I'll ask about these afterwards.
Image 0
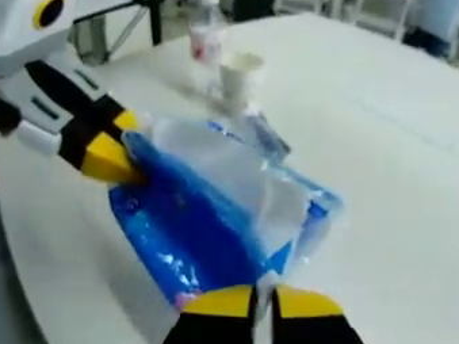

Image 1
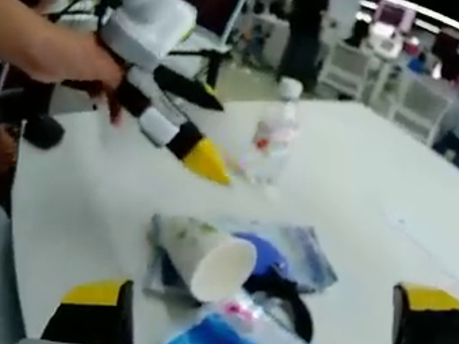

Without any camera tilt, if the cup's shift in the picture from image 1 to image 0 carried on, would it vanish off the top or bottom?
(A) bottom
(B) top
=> (B) top
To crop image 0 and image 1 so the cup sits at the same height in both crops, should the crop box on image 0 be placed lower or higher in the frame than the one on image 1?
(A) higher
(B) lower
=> (A) higher
